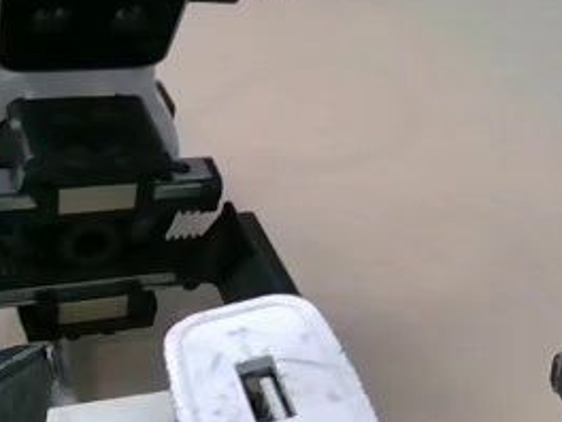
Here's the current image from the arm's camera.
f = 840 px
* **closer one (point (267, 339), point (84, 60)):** Point (267, 339)
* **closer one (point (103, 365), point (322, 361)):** Point (322, 361)
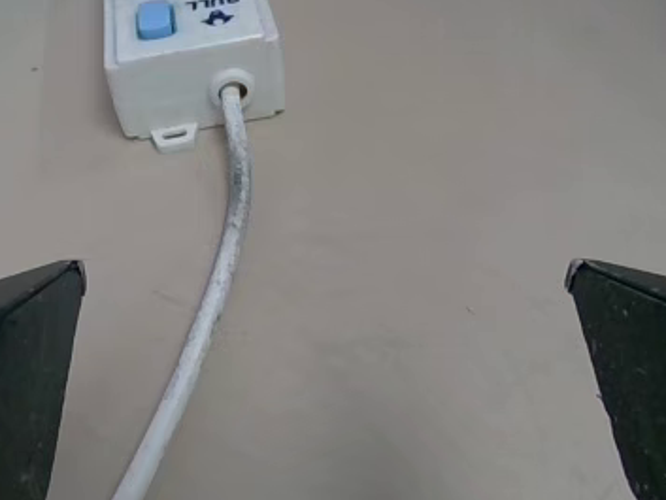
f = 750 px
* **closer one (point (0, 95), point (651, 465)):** Point (651, 465)
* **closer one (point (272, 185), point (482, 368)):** Point (482, 368)
